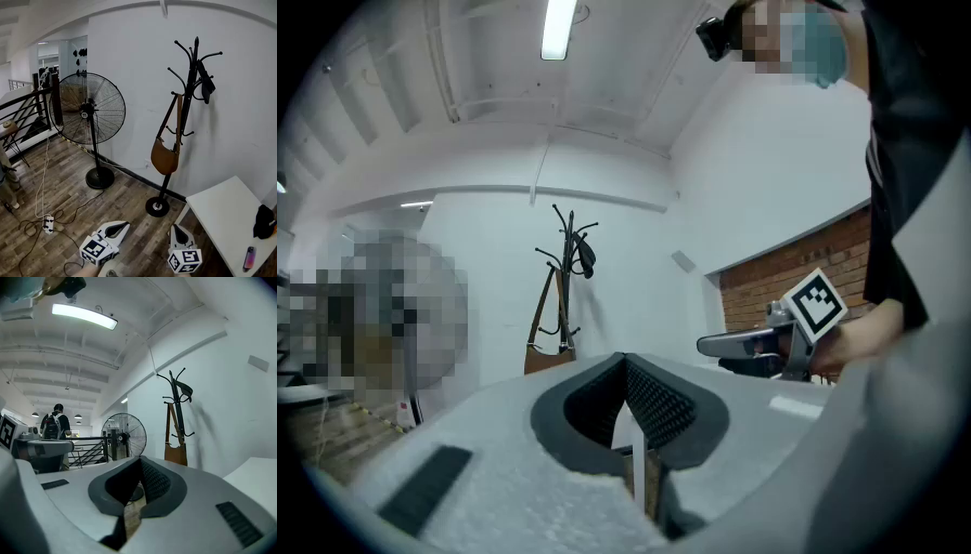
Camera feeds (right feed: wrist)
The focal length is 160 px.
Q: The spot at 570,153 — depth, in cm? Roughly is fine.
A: 141 cm.
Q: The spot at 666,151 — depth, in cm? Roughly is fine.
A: 185 cm.
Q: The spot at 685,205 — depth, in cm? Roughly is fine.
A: 158 cm.
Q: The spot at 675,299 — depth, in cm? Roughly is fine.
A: 136 cm.
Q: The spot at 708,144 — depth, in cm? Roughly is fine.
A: 130 cm.
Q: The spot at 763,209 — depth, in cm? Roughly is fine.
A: 90 cm.
